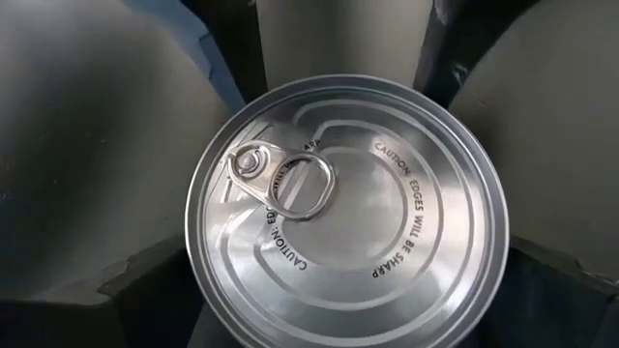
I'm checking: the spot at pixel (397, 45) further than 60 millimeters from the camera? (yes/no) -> yes
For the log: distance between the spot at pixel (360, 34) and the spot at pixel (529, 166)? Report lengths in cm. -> Best guess: 10.0 centimeters.
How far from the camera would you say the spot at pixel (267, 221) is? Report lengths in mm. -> Roughly 89 millimeters from the viewpoint.
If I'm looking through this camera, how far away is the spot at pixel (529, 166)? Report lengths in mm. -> The camera is 121 millimeters from the spot at pixel (529, 166).
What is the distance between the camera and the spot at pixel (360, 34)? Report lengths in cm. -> Close to 16.0 centimeters.
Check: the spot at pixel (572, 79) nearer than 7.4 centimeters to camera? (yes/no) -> no
